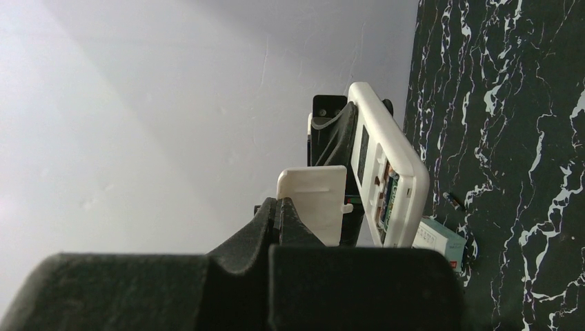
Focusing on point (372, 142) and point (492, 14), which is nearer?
point (372, 142)

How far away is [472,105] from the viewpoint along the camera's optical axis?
46.4cm

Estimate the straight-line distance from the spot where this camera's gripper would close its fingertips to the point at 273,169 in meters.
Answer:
0.552

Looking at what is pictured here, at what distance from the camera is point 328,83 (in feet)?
2.203

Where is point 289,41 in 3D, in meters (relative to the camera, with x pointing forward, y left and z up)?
(0.646, 0.008, 0.275)

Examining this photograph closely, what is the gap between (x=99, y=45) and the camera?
24.21 inches

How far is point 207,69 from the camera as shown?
0.643 m

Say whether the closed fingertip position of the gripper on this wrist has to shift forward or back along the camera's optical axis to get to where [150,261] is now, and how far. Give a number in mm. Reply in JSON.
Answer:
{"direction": "back", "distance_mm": 116}

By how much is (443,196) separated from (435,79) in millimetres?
222

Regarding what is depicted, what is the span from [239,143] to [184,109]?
0.140 m

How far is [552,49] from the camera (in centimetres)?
33.9

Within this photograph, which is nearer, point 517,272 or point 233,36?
point 517,272

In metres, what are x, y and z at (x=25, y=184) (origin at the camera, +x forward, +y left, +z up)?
(0.657, 0.595, -0.035)

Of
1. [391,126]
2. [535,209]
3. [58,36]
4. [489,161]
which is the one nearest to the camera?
[391,126]

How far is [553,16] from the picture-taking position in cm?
33.9

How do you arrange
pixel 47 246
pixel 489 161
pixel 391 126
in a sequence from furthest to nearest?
1. pixel 47 246
2. pixel 489 161
3. pixel 391 126

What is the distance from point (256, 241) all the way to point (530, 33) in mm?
456

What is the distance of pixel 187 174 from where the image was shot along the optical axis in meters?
0.686

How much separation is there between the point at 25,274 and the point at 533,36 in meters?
1.064

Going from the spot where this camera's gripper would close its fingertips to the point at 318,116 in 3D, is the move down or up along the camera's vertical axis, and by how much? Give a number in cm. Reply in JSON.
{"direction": "up", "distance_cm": 7.6}

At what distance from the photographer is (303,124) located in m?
0.685

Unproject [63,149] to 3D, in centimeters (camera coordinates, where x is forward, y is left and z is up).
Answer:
(65.0, 50.5, 4.1)

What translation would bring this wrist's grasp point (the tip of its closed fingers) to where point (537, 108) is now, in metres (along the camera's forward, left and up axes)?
(0.203, -0.299, 0.089)

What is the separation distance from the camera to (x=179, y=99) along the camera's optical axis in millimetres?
651

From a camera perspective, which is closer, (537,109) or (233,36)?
(537,109)

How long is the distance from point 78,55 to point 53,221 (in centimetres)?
37.7

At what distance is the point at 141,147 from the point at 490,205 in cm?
67.3
